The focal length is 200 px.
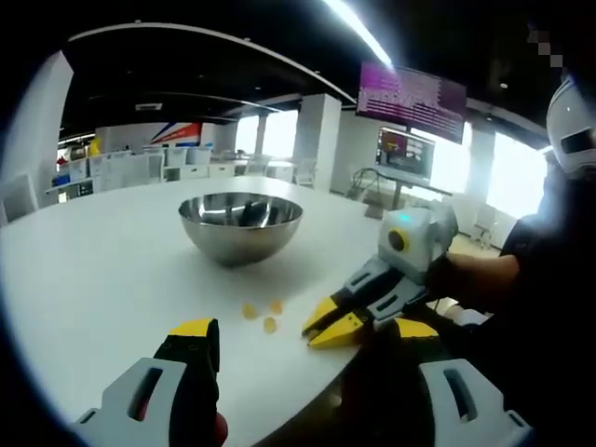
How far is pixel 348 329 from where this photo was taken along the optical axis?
164 mm

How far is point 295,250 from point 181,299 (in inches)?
8.85

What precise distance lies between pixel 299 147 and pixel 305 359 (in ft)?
15.791

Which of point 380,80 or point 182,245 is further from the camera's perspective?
point 380,80

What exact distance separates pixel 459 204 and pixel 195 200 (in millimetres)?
4680

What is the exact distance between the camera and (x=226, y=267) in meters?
0.283

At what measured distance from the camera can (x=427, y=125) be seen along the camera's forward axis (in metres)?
0.771

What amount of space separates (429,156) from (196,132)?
7.378 metres

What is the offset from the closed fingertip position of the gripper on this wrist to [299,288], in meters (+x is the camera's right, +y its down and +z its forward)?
(-0.004, 0.034, 0.140)

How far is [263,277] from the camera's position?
27.6cm

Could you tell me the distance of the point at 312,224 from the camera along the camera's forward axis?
52.5 cm

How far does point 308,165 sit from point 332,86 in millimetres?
1929

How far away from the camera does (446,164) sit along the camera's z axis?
10.670 feet

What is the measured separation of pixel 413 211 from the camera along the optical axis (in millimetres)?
177

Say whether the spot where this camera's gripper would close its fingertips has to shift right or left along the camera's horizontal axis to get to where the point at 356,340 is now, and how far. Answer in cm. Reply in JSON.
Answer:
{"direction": "right", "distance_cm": 5.6}

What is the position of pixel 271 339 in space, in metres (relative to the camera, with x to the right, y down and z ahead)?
(-0.033, 0.114, 0.175)

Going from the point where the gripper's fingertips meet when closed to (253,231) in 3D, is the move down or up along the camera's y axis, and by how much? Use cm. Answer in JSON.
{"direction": "up", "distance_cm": 4.6}

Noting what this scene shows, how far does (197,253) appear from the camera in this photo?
0.996ft

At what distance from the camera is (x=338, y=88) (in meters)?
3.529

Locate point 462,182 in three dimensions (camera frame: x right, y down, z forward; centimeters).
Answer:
(340.4, -96.9, 314.3)

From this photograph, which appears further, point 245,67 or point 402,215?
point 245,67

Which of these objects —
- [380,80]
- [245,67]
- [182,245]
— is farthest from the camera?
[245,67]

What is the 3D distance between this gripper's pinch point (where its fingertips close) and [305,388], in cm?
8.6

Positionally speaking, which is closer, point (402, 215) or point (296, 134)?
point (402, 215)

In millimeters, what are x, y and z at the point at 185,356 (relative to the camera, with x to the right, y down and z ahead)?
(-52, 57, 61)

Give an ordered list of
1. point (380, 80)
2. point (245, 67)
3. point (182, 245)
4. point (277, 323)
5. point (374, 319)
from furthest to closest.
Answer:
point (245, 67) → point (380, 80) → point (182, 245) → point (277, 323) → point (374, 319)

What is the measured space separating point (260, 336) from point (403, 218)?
0.185 m
